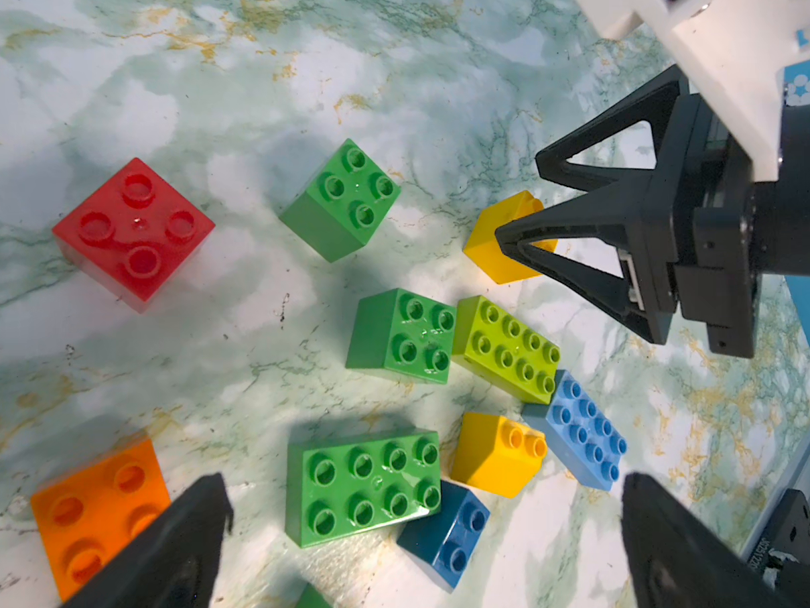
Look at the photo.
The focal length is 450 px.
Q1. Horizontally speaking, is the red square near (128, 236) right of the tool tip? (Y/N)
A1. N.

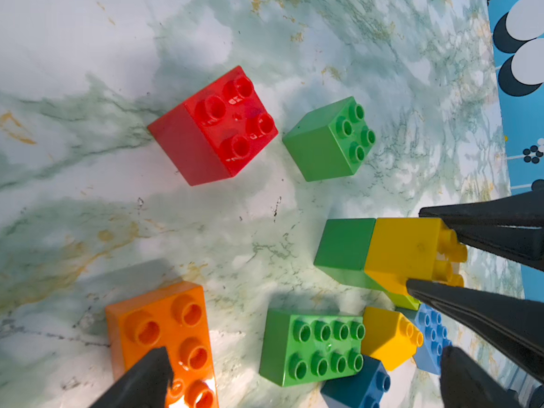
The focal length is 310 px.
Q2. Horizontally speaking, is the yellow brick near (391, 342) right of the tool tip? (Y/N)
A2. Y.

